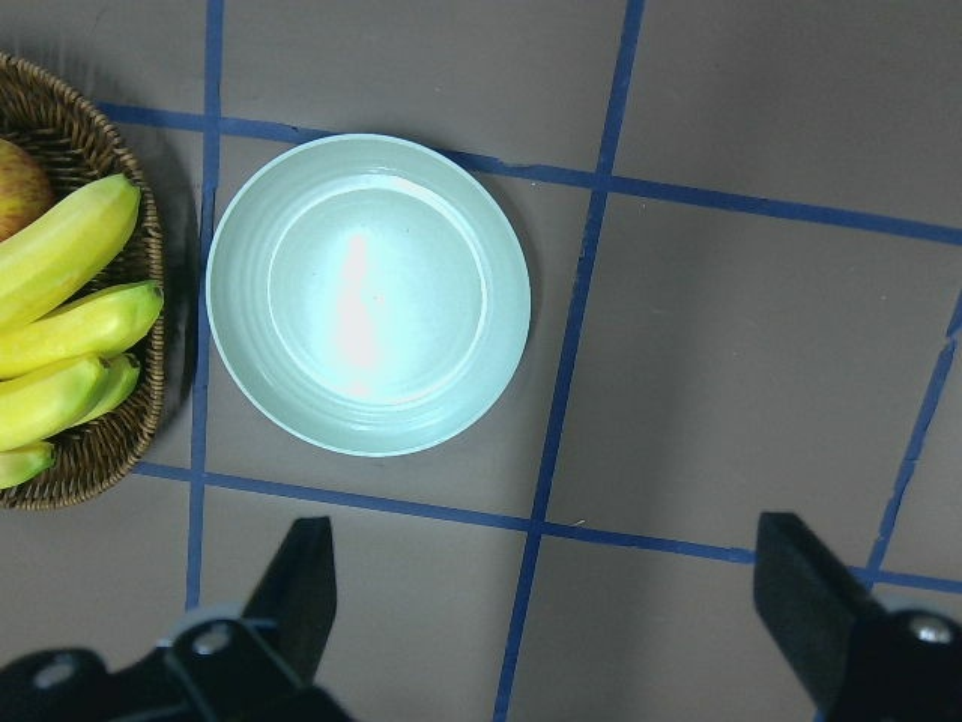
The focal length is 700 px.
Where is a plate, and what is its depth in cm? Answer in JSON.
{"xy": [369, 292], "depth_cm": 44.3}
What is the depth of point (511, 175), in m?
0.428
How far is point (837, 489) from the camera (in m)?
0.479
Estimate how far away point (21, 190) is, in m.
0.388
